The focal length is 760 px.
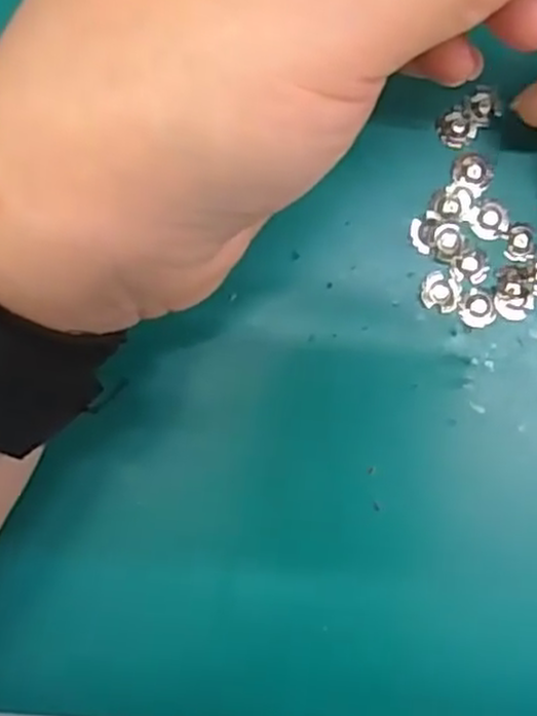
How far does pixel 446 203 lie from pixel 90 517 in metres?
0.13

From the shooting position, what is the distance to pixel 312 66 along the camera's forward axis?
0.12 metres

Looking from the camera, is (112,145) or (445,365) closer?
(112,145)

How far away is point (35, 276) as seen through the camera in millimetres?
132

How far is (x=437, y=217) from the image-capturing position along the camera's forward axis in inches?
8.01

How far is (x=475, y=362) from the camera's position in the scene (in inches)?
8.00

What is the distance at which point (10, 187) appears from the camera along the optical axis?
0.13m

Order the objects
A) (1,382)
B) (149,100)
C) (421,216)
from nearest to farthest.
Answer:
(149,100) < (1,382) < (421,216)

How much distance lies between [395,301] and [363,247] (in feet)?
0.06

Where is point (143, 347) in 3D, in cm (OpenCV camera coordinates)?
(-3.0, -0.2, 20.0)

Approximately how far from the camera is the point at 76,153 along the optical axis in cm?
12.3

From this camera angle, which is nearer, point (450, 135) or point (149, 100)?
point (149, 100)

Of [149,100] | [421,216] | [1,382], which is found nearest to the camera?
[149,100]

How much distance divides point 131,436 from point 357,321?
0.222 feet

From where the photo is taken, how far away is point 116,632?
0.804 ft

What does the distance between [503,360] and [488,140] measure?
0.06m

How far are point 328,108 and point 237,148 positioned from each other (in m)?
0.02

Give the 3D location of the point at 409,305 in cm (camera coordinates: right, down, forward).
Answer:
(3.8, -1.4, 20.4)

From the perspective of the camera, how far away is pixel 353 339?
0.675 ft

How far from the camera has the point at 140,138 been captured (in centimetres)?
12.1

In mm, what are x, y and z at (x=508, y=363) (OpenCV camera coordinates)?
(66, 1, 203)

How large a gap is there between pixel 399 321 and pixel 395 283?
0.01 m
